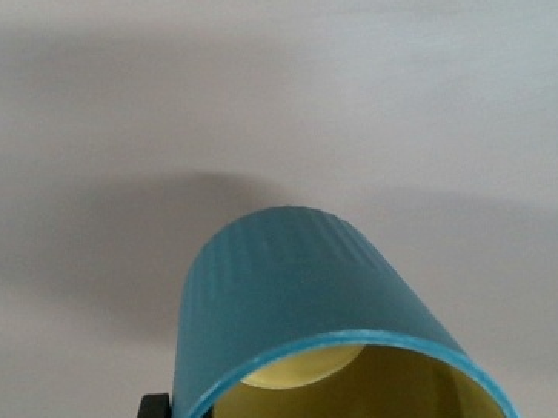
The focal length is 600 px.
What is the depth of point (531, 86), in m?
0.273
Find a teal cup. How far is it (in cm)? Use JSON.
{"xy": [320, 366], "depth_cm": 23.1}
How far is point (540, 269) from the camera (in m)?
0.294
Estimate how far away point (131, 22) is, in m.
0.279
